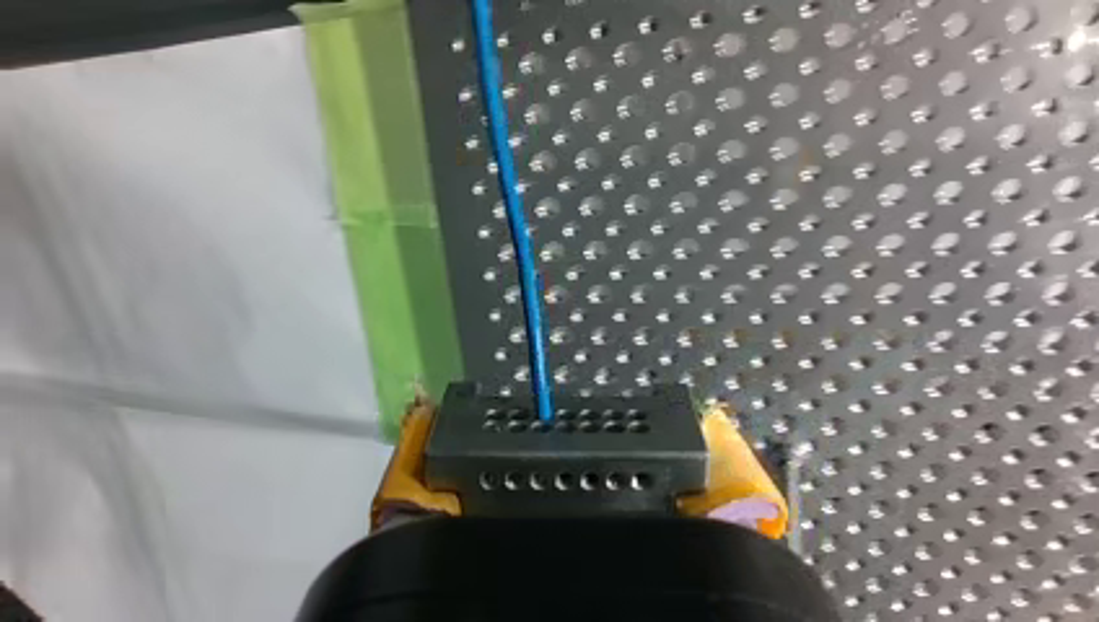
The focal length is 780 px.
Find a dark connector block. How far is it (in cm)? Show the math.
Position in the image: (566, 434)
Endpoints: (426, 448), (703, 448)
Size in pixels = 703 − 426 = 277 px
Physical size ≈ 4.3 cm
Distance = focal length × physical size / size in pixels = 780 × 4.3 / 277 = 12.1 cm
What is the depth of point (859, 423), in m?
0.335
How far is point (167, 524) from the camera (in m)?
0.491
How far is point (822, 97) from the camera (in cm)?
29.5
